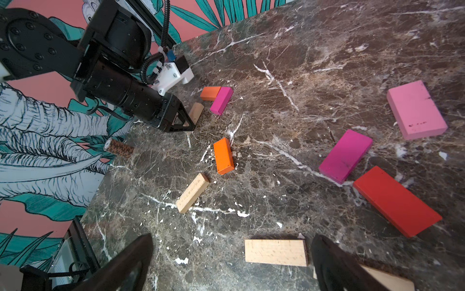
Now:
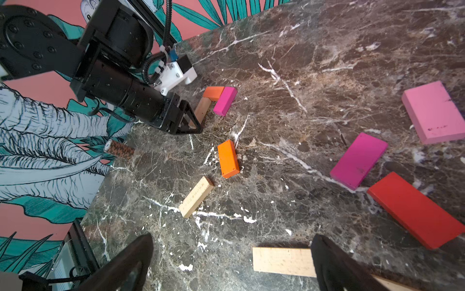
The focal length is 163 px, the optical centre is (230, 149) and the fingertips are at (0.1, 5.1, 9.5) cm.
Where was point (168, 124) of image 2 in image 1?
[166, 124]
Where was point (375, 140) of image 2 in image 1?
[361, 136]
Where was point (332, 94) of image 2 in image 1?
[323, 93]
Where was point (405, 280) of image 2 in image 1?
[386, 268]
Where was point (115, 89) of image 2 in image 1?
[115, 90]
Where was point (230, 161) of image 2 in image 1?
[226, 159]
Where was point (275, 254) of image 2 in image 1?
[265, 246]
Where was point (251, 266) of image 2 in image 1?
[244, 257]
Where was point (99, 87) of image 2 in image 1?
[100, 88]
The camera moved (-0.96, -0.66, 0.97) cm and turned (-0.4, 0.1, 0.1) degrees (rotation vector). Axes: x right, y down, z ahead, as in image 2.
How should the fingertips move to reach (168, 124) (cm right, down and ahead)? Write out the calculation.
Match in image 1: (166, 124)
Lens distortion: small
Corrected for the turn = (166, 124) rotated by (0.4, -0.1, -0.1) degrees = (166, 123)
Shift in x = 166 − 168 = -2 px, too small to triangulate
Depth ≈ 29.4 cm
Right of the camera ≈ -11.1 cm
Down from the camera ≈ -4.2 cm
From the fingertips = (right, down, depth) − fingertips = (-11.1, -4.2, 29.4) − (0.1, 5.1, 9.5) = (-11.2, -9.3, 19.9) cm
If I closed now, would that point be between the fingertips? no
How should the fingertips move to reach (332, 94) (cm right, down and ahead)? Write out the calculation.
Match in image 1: (323, 93)
Lens distortion: small
Corrected for the turn = (323, 93) rotated by (0.4, -0.1, -0.1) degrees = (323, 92)
Shift in x = 323 − 332 = -9 px, too small to triangulate
Depth ≈ 24.8 cm
Right of the camera ≈ 15.7 cm
Down from the camera ≈ -7.8 cm
From the fingertips = (right, down, depth) − fingertips = (15.7, -7.8, 24.8) − (0.1, 5.1, 9.5) = (15.6, -12.9, 15.3) cm
If I closed now, would that point be between the fingertips? no
